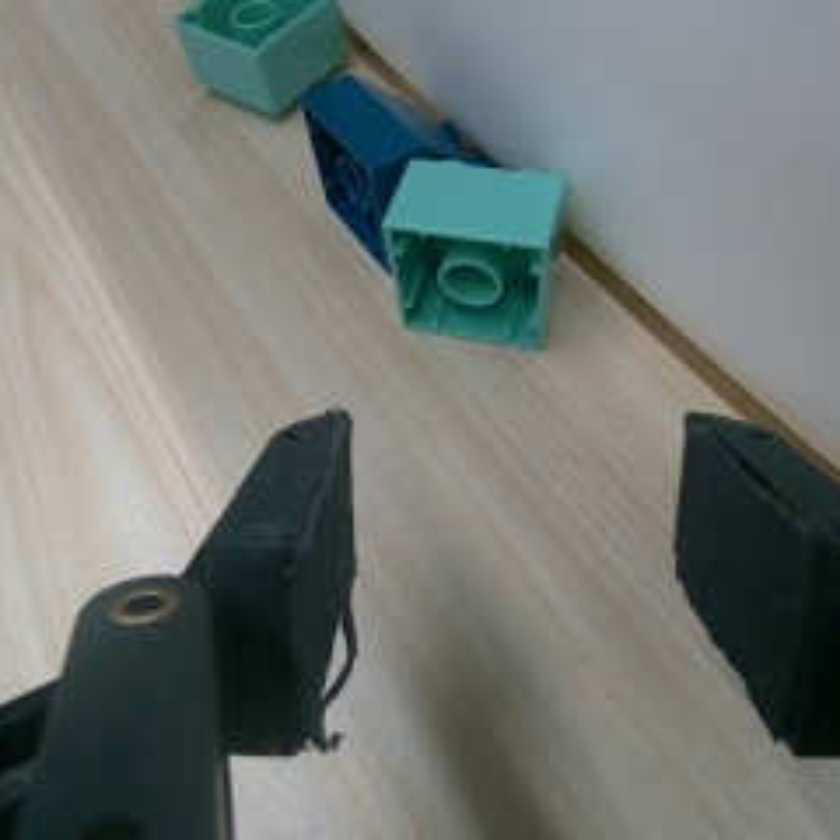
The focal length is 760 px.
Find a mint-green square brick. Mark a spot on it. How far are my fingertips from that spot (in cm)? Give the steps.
Where the fingertips would meet: at (510, 463), depth: about 11.2 cm
Mint-green square brick: at (264, 43), depth: about 19.2 cm
Ahead = object depth - fingertip depth = 19.2 - 11.2 = 8.0 cm
Right of the fingertips: about -5.6 cm
Down from the fingertips: about -10.2 cm
Straight-line distance = sqrt(ahead^2 + right^2 + down^2) = sqrt(8.0^2 + (-5.6)^2 + (-10.2)^2) = 14.1 cm
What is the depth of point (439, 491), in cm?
14.7
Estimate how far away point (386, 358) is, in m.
0.165
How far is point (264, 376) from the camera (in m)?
0.165
